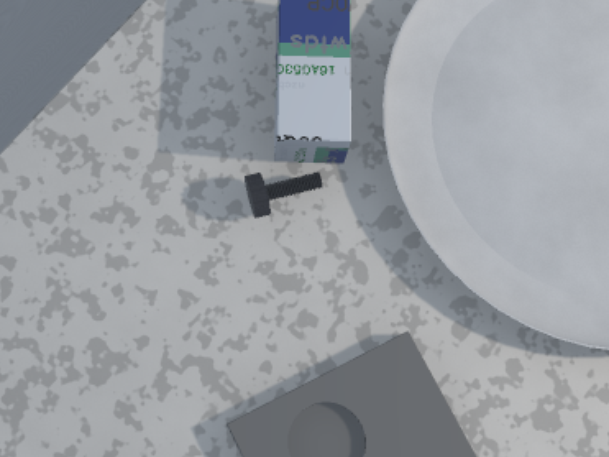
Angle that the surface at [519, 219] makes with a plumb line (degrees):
90
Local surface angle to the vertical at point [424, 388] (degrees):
90
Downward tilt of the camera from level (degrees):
76
